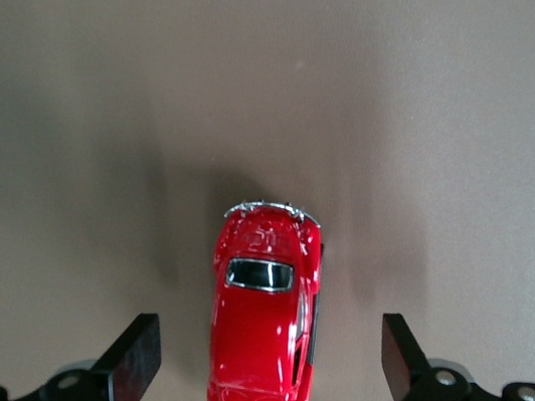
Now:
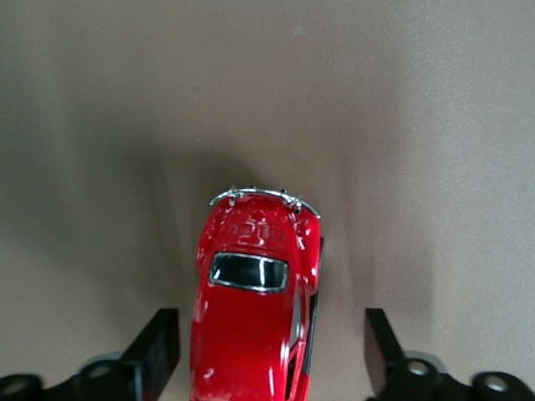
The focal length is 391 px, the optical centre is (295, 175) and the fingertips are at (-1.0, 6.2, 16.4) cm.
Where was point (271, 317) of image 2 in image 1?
[279, 313]
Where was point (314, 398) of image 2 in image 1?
[317, 385]
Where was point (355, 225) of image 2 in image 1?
[352, 230]
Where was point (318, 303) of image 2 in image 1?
[320, 300]
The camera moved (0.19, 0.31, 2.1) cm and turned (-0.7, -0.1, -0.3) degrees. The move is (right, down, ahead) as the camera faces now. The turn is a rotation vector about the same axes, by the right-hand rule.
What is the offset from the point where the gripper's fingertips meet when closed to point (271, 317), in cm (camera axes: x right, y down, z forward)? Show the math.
In image 1: (279, 313)
Lens distortion: small
Without the rotation = (279, 313) rotated by (0.7, 0.1, 0.3) degrees = (279, 308)
Parallax in y = 308 − 317 = -9 px, too small to triangulate
Depth by eye ≈ 12.1 cm
Right of the camera = (x − centre x) × depth / focal length = (271 − 295) × 12.1 / 391 = -0.7 cm
Down from the camera = (y − centre y) × depth / focal length = (317 − 175) × 12.1 / 391 = 4.4 cm
Offset = (right, down, depth) − fingertips = (-0.7, 4.4, 12.1) − (-1.0, 6.2, 16.4) = (0.3, -1.8, -4.3) cm
Would the fingertips close on that exact spot? no
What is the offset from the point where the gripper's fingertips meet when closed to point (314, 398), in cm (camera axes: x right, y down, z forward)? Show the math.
In image 1: (317, 385)
Lens distortion: small
Without the rotation = (317, 385) rotated by (0.7, 0.1, 0.3) degrees = (316, 379)
Parallax in y = 379 − 398 = -19 px
Pixels from centre = 379 − 175 = 204 px
Depth = (focal length × move down − pixels from centre × move ahead) / parallax = (391 × 0.31 − 204 × 2.1) / (-19) = (121.21 − 428.4) / (-19) = -307.19 / (-19) = 16.2 cm
Right of the camera = (x − centre x) × depth / focal length = (314 − 295) × 16.2 / 391 = 0.8 cm
Down from the camera = (y − centre y) × depth / focal length = (398 − 175) × 16.2 / 391 = 9.2 cm
Offset = (right, down, depth) − fingertips = (0.8, 9.2, 16.2) − (-1.0, 6.2, 16.4) = (1.8, 3.0, -0.2) cm
Would the fingertips close on that exact spot? no
